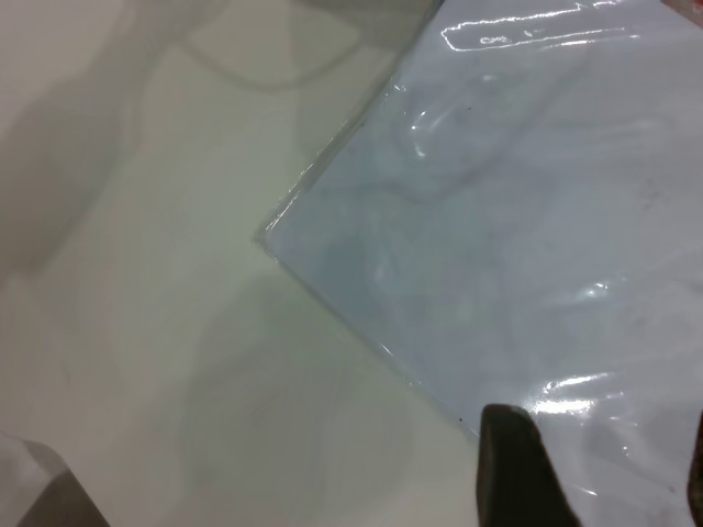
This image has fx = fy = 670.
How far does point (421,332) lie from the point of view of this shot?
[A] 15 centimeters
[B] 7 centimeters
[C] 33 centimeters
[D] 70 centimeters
C

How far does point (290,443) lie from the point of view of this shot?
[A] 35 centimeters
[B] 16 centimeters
A

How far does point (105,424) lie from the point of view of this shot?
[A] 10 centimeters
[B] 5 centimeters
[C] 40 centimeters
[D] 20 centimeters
C

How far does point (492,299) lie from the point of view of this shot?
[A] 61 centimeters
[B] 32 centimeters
B

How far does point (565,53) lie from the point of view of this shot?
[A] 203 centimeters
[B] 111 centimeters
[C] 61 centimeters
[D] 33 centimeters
D

